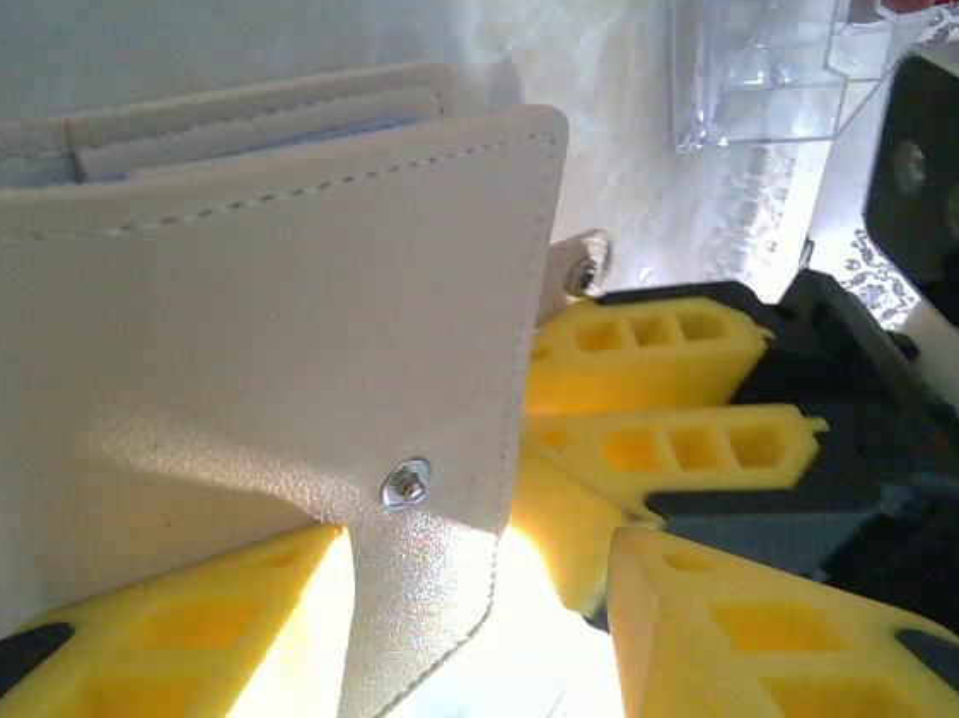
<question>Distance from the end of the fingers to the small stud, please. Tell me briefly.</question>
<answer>My estimate: 15 millimetres.</answer>
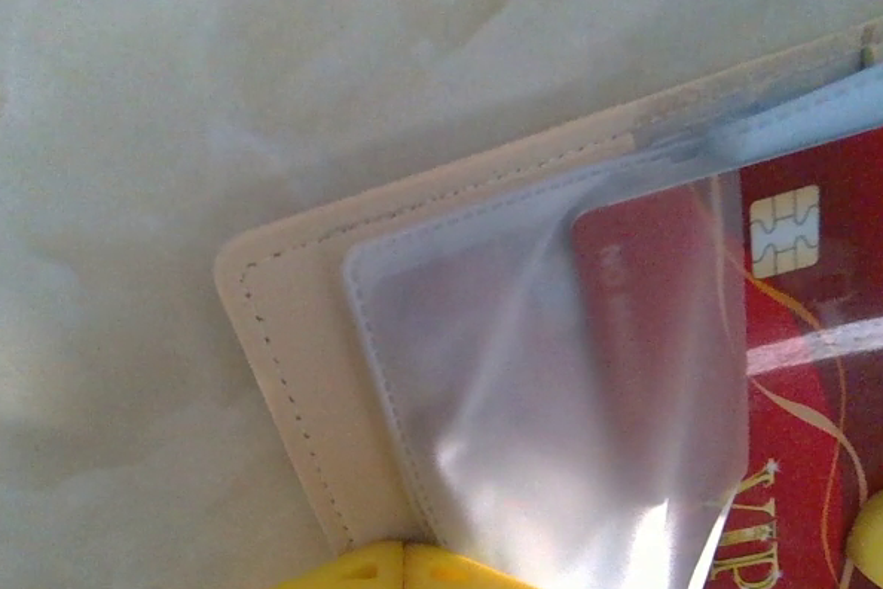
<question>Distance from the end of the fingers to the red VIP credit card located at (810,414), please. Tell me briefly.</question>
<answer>My estimate: 69 millimetres.</answer>
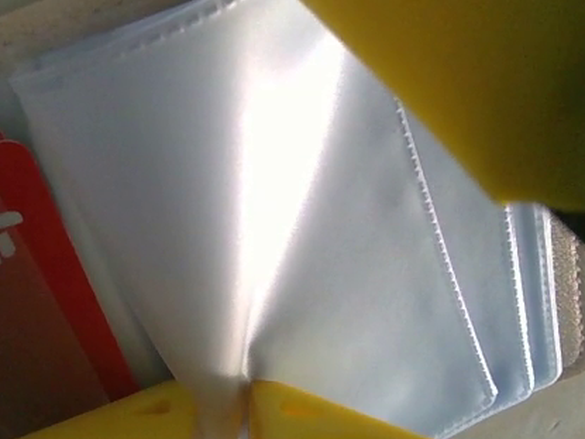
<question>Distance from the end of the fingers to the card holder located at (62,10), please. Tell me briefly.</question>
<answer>My estimate: 67 millimetres.</answer>
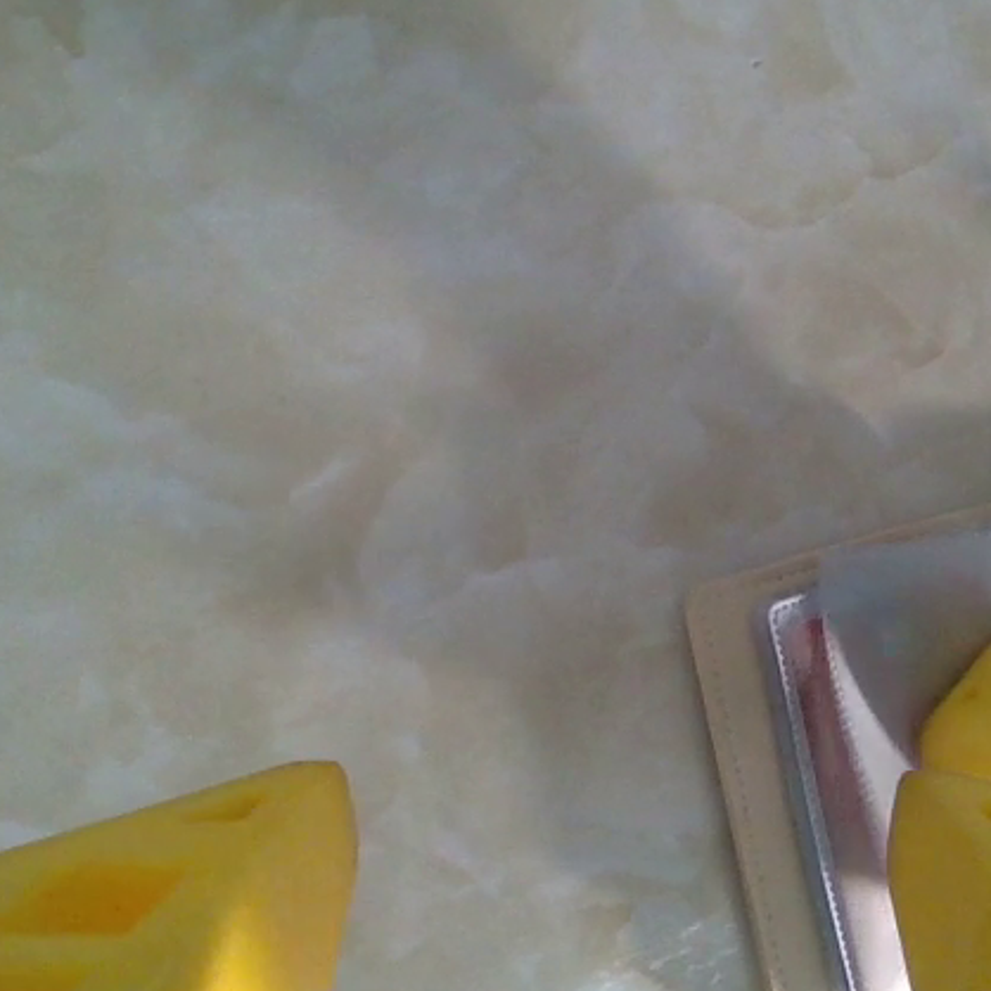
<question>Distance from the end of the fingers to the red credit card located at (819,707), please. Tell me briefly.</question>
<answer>My estimate: 124 millimetres.</answer>
